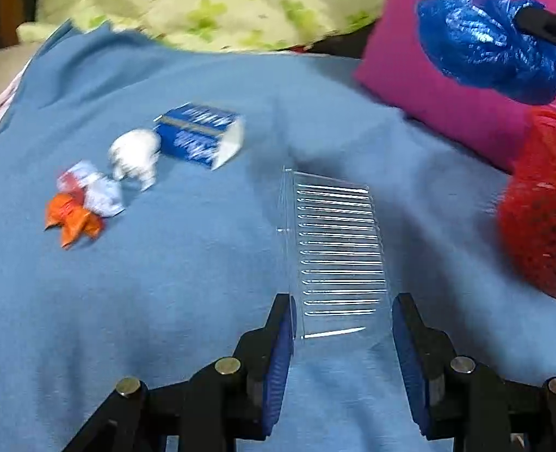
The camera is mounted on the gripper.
How far from the camera would you say the spot at (297,140) is?
A: 88.3 cm
B: 40.5 cm
B
Please verify whether the lens is less than 8 cm from the spot at (374,450).
A: No
B: Yes
A
What depth does the camera see the spot at (108,351) at?
A: 37.9 cm
B: 21.3 cm
B
What is the depth value of the spot at (192,155)?
A: 54.1 cm
B: 35.9 cm
B
In terms of depth, which comes first from the camera: the spot at (97,222) or the spot at (329,426)?
A: the spot at (97,222)
B: the spot at (329,426)
B
Give me the direct distance from the spot at (329,426) to the spot at (436,155).
A: 39.2 cm
B: 19.4 cm
C: 27.5 cm
A
